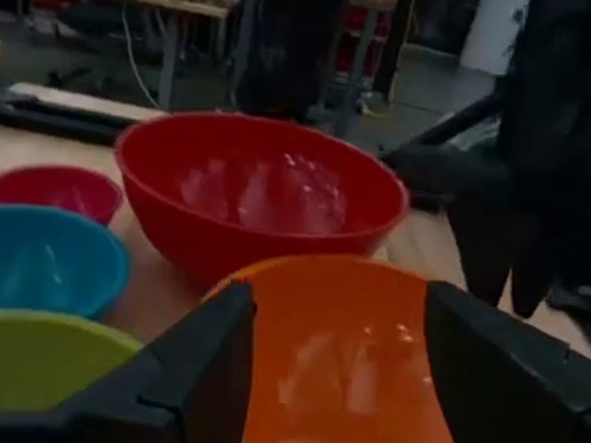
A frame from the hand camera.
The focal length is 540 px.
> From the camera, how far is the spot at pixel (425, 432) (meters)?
0.345 meters
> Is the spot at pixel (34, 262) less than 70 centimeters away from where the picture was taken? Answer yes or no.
yes
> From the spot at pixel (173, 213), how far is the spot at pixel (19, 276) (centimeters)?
12.6 centimeters
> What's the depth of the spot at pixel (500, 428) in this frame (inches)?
3.0 inches
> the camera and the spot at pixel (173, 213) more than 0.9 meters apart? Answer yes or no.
no
